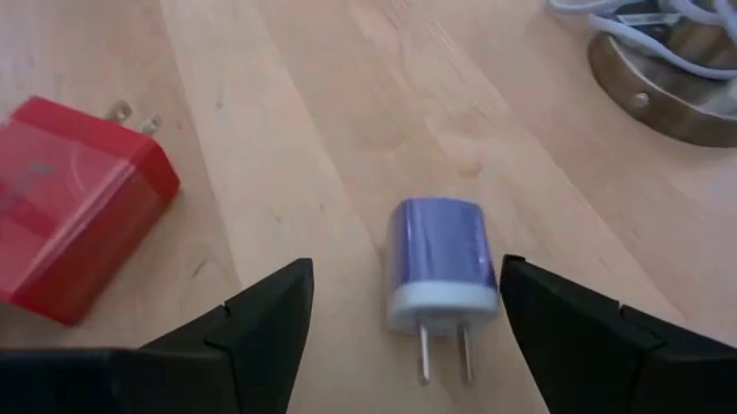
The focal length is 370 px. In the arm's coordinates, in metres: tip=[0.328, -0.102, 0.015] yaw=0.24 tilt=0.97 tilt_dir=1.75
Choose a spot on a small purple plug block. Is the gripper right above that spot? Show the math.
Small purple plug block: at (443, 263)
Where the gripper would land: (406, 271)
Offset right in the image ≈ 0.009 m
Offset up in the image ≈ -0.001 m
Image right, in the arm's axes = (cos(yaw), sin(yaw)) = (cos(0.24), sin(0.24)) = (0.971, 0.238)
Image up, in the arm's axes = (-sin(yaw), cos(yaw)) = (-0.238, 0.971)
Move = offset right × image right + offset up × image up = 0.009 × (0.971, 0.238) + (-0.001) × (-0.238, 0.971) = (0.009, 0.001) m
New position = tip + move = (0.328, -0.102) + (0.009, 0.001) = (0.337, -0.101) m
Distance to move = √(0.009² + 0.001²) = 0.009 m
Lined up (within 0.02 m)? 0.009 < 0.02, so yes
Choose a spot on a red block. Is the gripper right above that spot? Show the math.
Red block: at (70, 219)
Where the gripper would land: (406, 271)
Offset right in the image ≈ -0.091 m
Offset up in the image ≈ 0.007 m
Image right, in the arm's axes = (cos(yaw), sin(yaw)) = (cos(0.24), sin(0.24)) = (0.971, 0.238)
Image up, in the arm's axes = (-sin(yaw), cos(yaw)) = (-0.238, 0.971)
Move = offset right × image right + offset up × image up = -0.091 × (0.971, 0.238) + 0.007 × (-0.238, 0.971) = (-0.090, -0.015) m
New position = tip + move = (0.328, -0.102) + (-0.090, -0.015) = (0.238, -0.117) m
Distance to move = √((-0.090)² + (-0.015)²) = 0.091 m
Lined up (within 0.02 m)? 0.091 ≥ 0.02, so no
